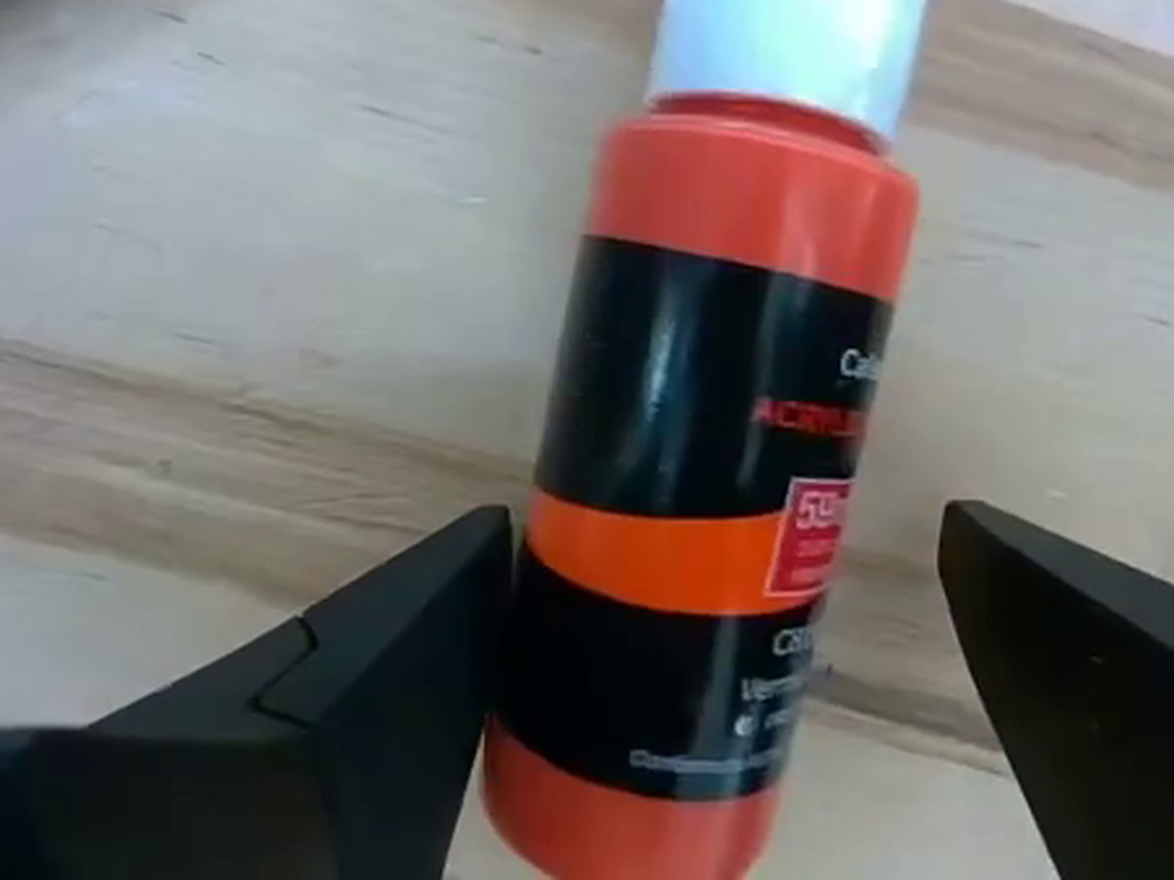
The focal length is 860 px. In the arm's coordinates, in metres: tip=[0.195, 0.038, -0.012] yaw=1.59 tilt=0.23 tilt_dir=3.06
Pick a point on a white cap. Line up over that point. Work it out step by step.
White cap: at (790, 37)
Where the gripper would land: (754, 552)
Error right in the image ≈ 0.001 m
Error up in the image ≈ 0.058 m
Image right, in the arm's axes = (cos(yaw), sin(yaw)) = (cos(1.59), sin(1.59)) = (-0.019, 1.000)
Image up, in the arm's axes = (-sin(yaw), cos(yaw)) = (-1.000, -0.019)
Move = error right · image right + error up · image up = 0.001 · (-0.019, 1.000) + 0.058 · (-1.000, -0.019) = (-0.058, 0.000) m
Goal = tip + move = (0.195, 0.038) + (-0.058, 0.000) = (0.137, 0.038) m
Distance to move = √((-0.058)² + 0.000²) = 0.058 m
Lined up already (within 0.02 m)? 0.058 ≥ 0.02, so no
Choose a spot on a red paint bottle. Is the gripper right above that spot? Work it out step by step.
Red paint bottle: at (711, 464)
Where the gripper would land: (754, 552)
Error right in the image ≈ -0.007 m
Error up in the image ≈ 0.017 m
Image right, in the arm's axes = (cos(yaw), sin(yaw)) = (cos(1.59), sin(1.59)) = (-0.019, 1.000)
Image up, in the arm's axes = (-sin(yaw), cos(yaw)) = (-1.000, -0.019)
Move = error right · image right + error up · image up = -0.007 · (-0.019, 1.000) + 0.017 · (-1.000, -0.019) = (-0.017, -0.007) m
Goal = tip + move = (0.195, 0.038) + (-0.017, -0.007) = (0.178, 0.031) m
Distance to move = √((-0.017)² + (-0.007)²) = 0.018 m
Lined up (within 0.02 m)? 0.018 < 0.02, so yes
